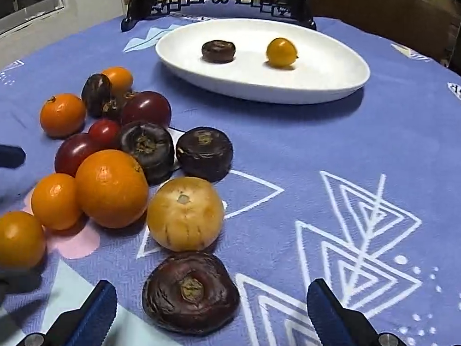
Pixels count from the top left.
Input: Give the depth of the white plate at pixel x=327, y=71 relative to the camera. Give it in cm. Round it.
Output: 31
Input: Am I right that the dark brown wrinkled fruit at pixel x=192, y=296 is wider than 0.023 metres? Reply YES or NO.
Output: YES
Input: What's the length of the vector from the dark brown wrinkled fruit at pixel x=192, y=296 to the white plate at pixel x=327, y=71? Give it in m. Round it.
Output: 0.32
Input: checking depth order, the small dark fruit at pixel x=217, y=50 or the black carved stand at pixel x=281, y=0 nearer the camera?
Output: small dark fruit
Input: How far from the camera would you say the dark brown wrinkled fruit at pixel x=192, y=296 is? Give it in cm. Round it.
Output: 12
